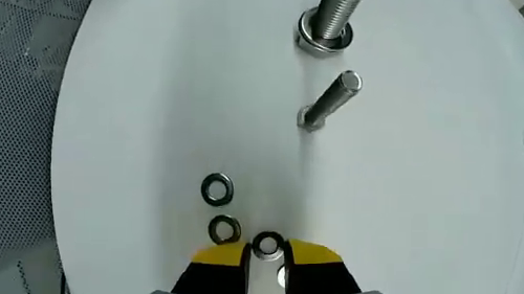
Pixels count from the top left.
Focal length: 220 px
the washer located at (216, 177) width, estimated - 0.019m
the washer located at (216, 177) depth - 0.126m
